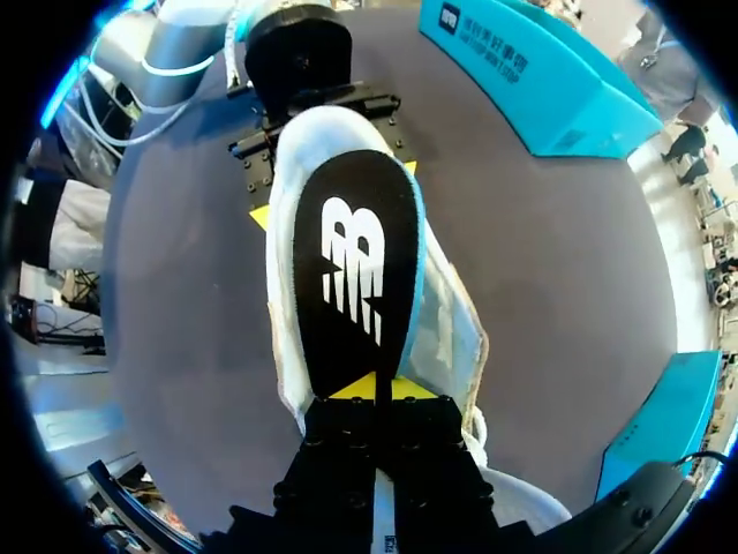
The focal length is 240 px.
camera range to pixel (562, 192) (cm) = 21.7
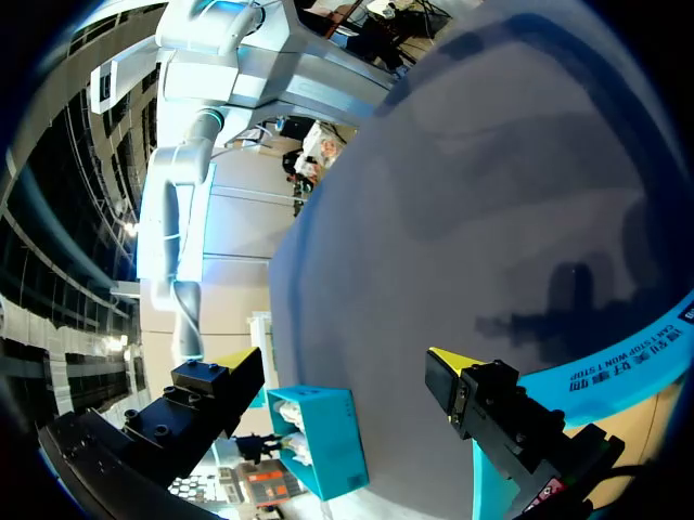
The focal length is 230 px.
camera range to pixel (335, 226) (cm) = 62.4
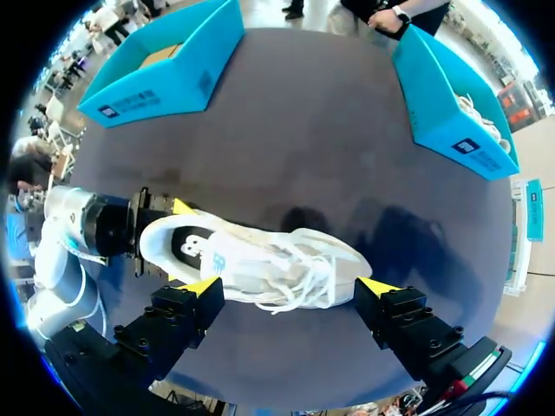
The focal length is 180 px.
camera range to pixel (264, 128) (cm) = 27.7
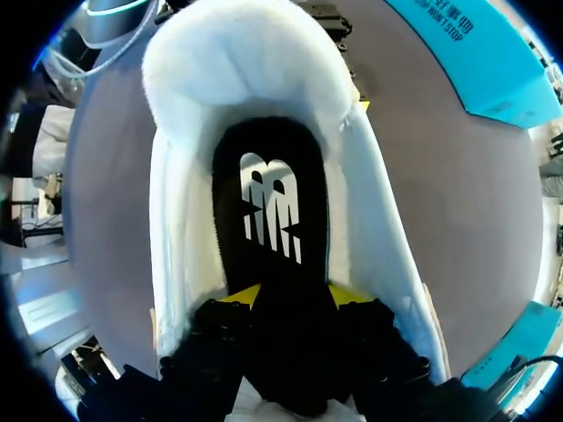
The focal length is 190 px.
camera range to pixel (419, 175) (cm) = 12.8
